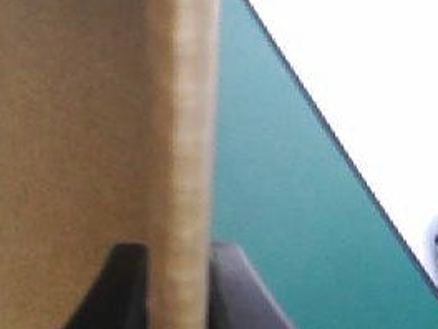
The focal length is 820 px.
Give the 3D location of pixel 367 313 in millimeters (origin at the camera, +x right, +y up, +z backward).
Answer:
(49, -49, -285)

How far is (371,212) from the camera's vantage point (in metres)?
0.281

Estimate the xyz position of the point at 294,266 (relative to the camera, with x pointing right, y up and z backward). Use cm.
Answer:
(2.5, -3.3, -27.8)

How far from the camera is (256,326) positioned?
0.314 feet

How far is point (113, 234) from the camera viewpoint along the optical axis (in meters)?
0.178

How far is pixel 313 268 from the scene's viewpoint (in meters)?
0.279

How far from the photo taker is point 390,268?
0.285 metres

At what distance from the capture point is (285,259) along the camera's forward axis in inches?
10.91

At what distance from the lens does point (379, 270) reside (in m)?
0.284

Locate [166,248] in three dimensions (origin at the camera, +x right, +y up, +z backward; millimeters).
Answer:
(-5, -8, -83)

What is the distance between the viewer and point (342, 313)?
28.3cm

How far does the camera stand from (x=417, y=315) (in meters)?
0.289

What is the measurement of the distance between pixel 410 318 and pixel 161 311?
0.715ft
